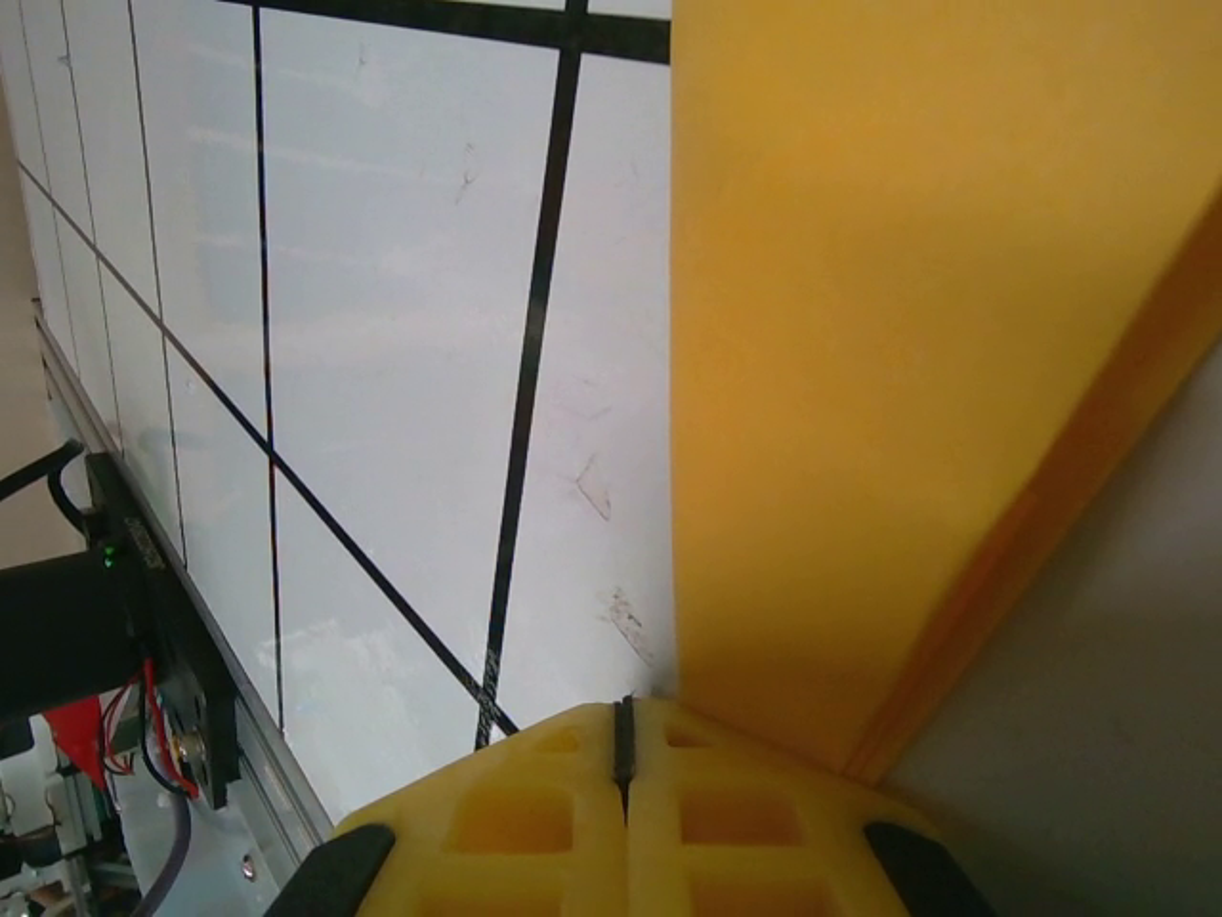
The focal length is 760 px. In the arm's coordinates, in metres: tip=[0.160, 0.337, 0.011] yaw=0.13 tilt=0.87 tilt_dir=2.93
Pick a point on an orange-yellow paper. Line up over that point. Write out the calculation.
Orange-yellow paper: at (917, 344)
Where the gripper would land: (653, 731)
Gap right in the image: about 0.034 m
Gap up in the image: about 0.049 m
Image right, in the arm's axes = (cos(yaw), sin(yaw)) = (cos(0.13), sin(0.13)) = (0.992, 0.130)
Image up, in the arm's axes = (-sin(yaw), cos(yaw)) = (-0.130, 0.992)
Move = gap right * image right + gap up * image up = 0.034 * (0.992, 0.130) + 0.049 * (-0.130, 0.992) = (0.027, 0.053) m
Target = tip + move = (0.160, 0.337) + (0.027, 0.053) = (0.187, 0.390) m
Length of the move = sqrt(0.027^2 + 0.053^2) = 0.059 m
Lined up to begin with (within 0.02 m)? 0.059 >= 0.02, so no
